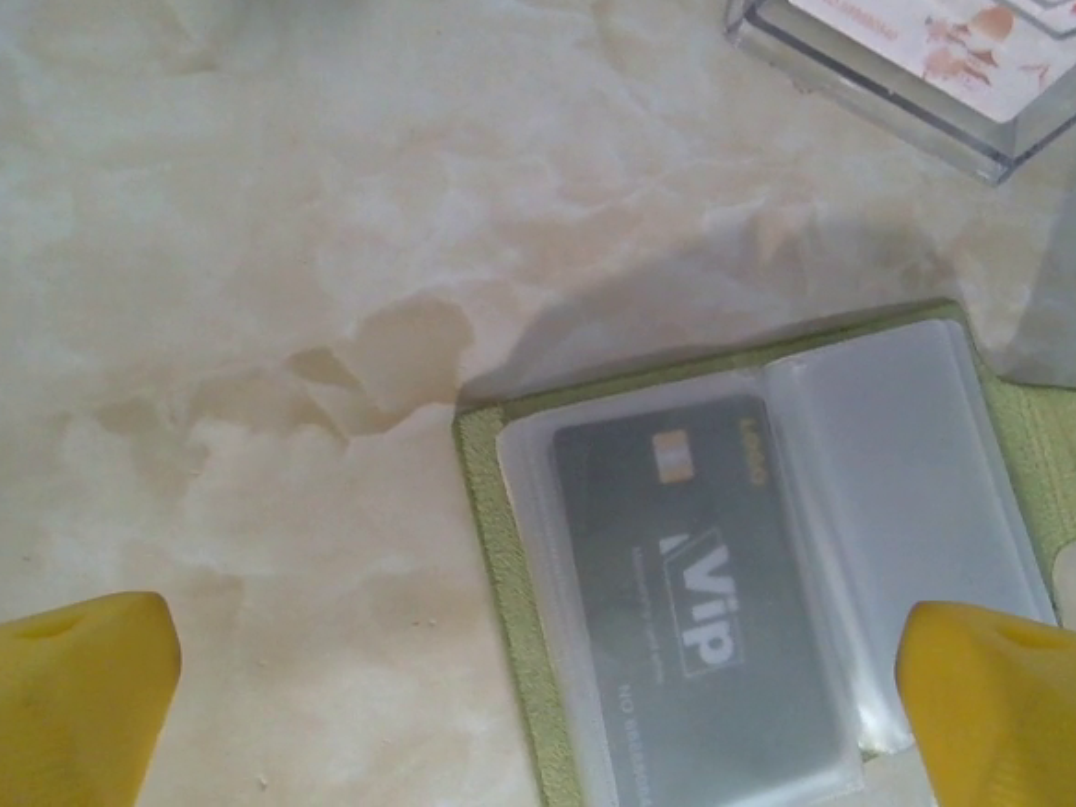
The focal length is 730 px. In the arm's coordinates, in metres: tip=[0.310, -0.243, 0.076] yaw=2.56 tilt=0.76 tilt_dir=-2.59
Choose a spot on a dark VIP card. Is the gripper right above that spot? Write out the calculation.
Dark VIP card: at (717, 706)
Spot straight below the gripper: (426, 595)
Error right in the picture: about 0.063 m
Error up in the picture: about -0.025 m
Picture right, in the arm's axes = (cos(yaw), sin(yaw)) = (cos(2.56), sin(2.56)) = (-0.836, 0.549)
Picture up, in the arm's axes = (-sin(yaw), cos(yaw)) = (-0.549, -0.836)
Move = error right * picture right + error up * picture up = 0.063 * (-0.836, 0.549) + (-0.025) * (-0.549, -0.836) = (-0.039, 0.055) m
Goal = tip + move = (0.310, -0.243) + (-0.039, 0.055) = (0.271, -0.188) m
Distance to move = sqrt((-0.039)^2 + 0.055^2) = 0.067 m
Lined up (within 0.02 m)? 0.067 >= 0.02, so no
